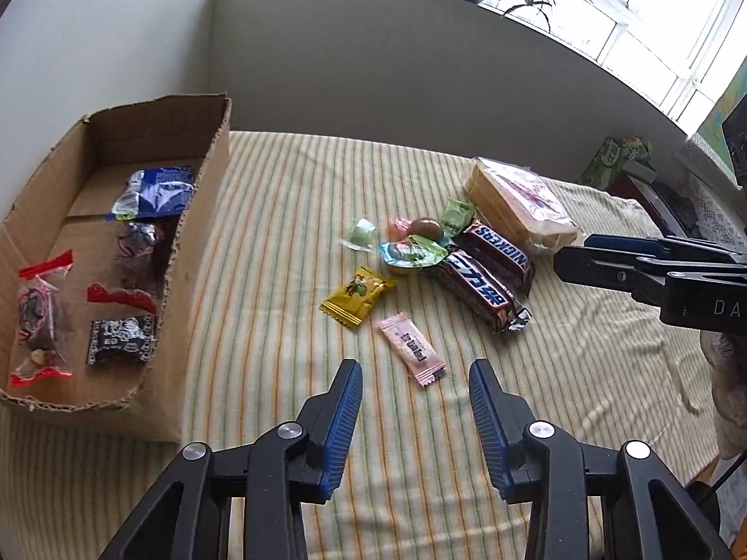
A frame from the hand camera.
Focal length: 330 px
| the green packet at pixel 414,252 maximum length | 51 millimeters |
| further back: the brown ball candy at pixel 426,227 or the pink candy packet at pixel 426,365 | The brown ball candy |
